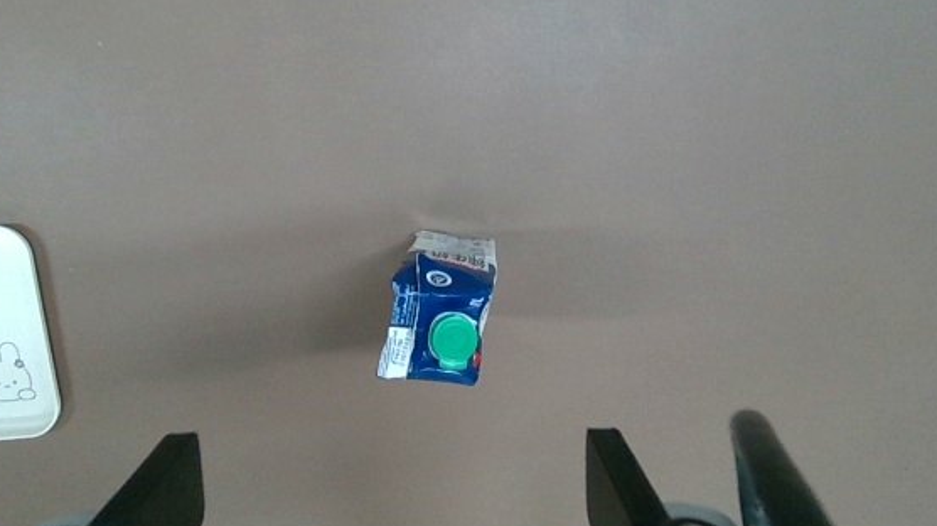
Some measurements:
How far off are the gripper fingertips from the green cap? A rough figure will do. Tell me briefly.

approx 27 centimetres

